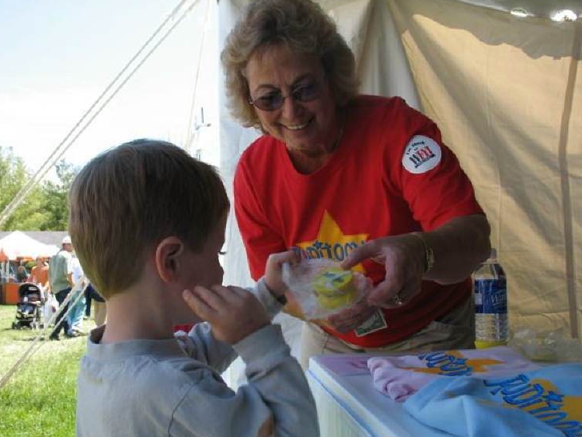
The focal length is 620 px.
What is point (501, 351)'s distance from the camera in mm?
1246

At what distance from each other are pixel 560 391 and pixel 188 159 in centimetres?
67

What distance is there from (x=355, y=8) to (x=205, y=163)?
6.33ft

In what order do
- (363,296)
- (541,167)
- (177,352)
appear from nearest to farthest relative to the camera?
(177,352), (363,296), (541,167)

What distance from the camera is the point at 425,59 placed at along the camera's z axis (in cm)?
297

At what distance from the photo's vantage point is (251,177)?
1.80 m

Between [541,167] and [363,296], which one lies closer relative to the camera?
[363,296]

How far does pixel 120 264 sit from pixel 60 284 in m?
9.27

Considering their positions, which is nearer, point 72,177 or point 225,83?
point 72,177

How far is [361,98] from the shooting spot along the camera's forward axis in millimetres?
1815

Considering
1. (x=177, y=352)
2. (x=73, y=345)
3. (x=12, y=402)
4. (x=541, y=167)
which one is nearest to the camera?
(x=177, y=352)

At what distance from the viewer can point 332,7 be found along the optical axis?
2765 mm

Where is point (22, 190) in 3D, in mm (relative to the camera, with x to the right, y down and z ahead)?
(-1371, -141, 3146)

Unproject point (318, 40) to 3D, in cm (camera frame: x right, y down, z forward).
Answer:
(7, -48, 168)

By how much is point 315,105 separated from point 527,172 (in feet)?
5.95

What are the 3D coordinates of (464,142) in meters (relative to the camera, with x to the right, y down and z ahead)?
(0.84, -0.37, 3.03)

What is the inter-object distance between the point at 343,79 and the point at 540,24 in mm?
1714

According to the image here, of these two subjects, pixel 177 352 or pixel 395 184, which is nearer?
pixel 177 352

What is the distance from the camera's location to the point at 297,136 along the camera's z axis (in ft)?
5.42

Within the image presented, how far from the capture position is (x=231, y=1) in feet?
8.41

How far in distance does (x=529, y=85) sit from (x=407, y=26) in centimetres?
69

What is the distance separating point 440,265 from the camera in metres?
1.31

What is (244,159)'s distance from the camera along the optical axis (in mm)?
1857
